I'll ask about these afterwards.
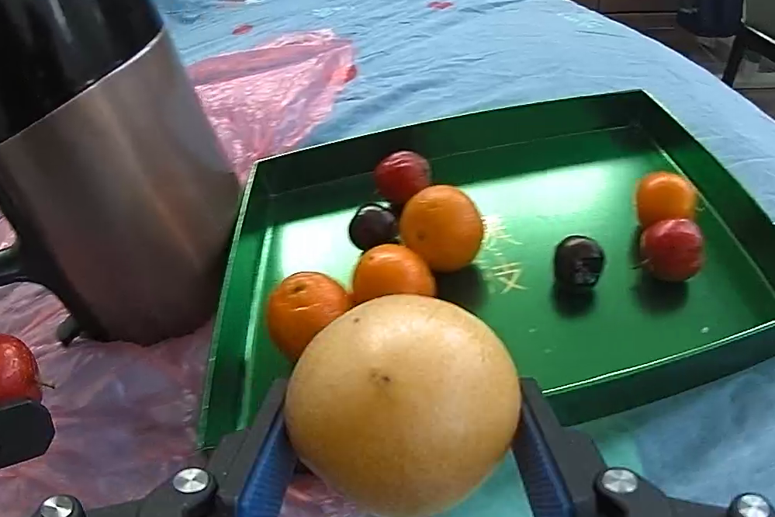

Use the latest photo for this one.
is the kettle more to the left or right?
left
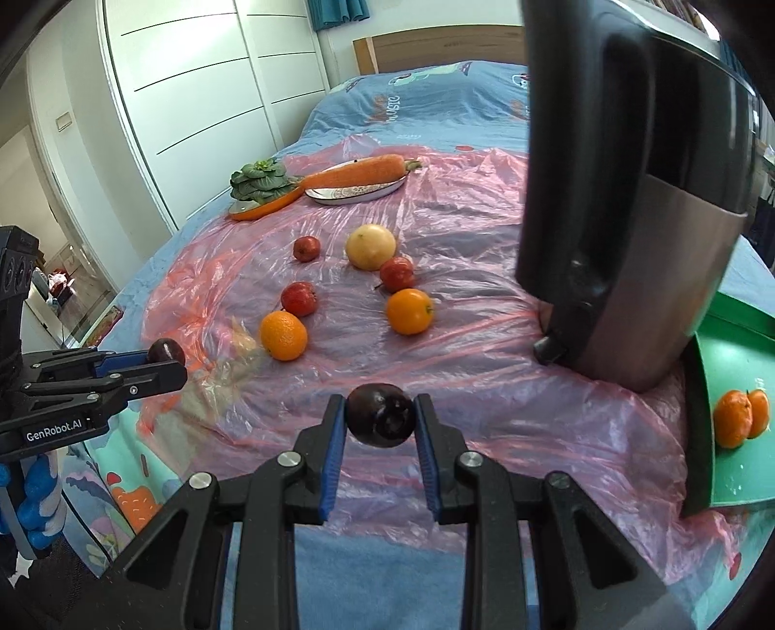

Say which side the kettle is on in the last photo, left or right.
right
